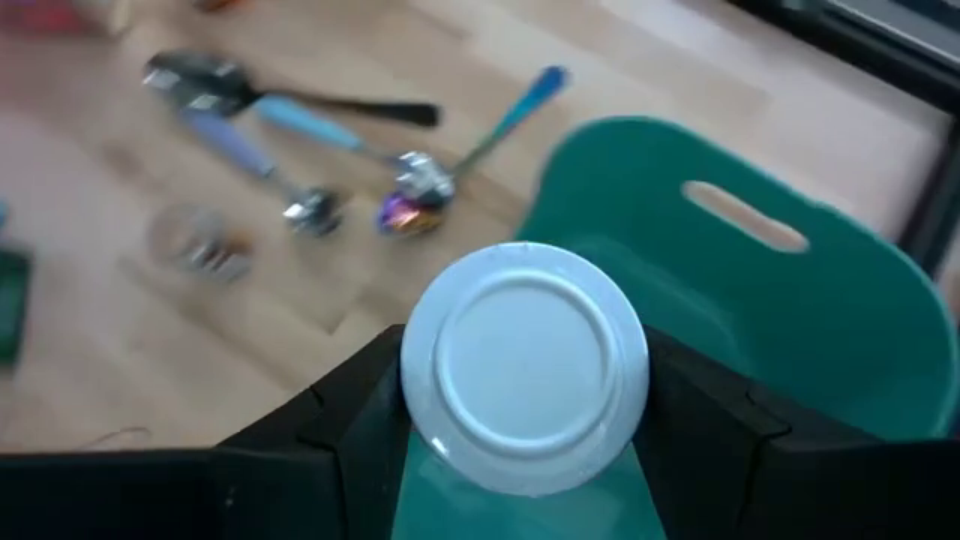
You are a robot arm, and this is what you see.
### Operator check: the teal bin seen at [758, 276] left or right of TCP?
Right

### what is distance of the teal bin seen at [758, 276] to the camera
0.264 metres

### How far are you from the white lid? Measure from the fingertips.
0.024 metres

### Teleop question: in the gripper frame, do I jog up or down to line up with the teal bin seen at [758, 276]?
Down

